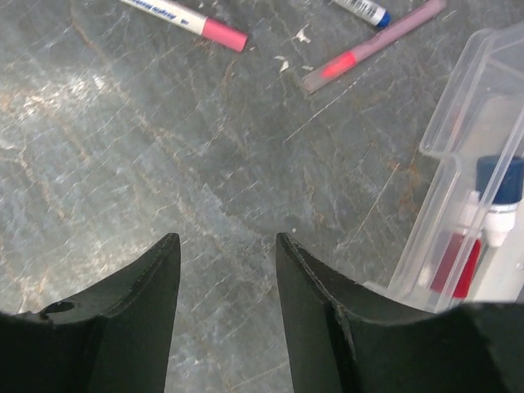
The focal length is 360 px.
finger-to-pink marker near column 219, row 32 gap	162 mm
fingers to the pink pen near column 322, row 76 forward along the gripper's pointing direction	149 mm
hand lateral shift for the pink pen near column 322, row 76	67 mm to the right
